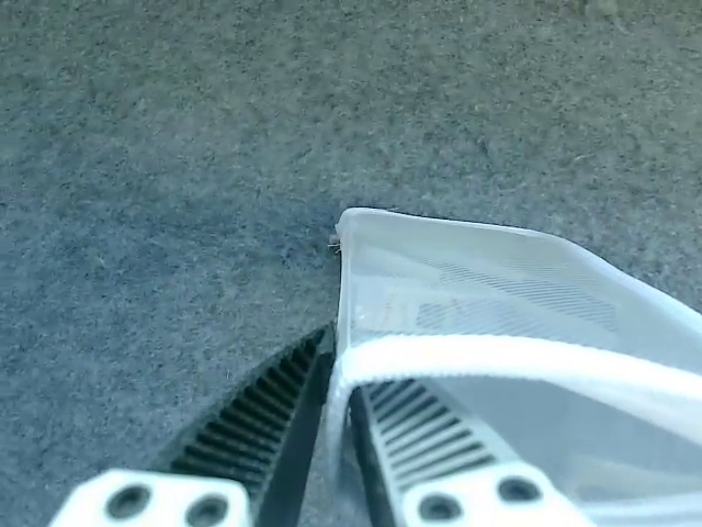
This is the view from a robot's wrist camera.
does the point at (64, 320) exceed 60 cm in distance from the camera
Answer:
No.
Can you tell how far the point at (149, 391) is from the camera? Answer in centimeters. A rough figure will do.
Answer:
27
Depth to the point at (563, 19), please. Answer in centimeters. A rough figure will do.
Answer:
34
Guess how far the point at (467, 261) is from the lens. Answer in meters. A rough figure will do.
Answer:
0.26
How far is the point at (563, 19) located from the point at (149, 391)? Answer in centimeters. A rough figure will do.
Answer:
35
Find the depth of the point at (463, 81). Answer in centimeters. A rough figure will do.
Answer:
32
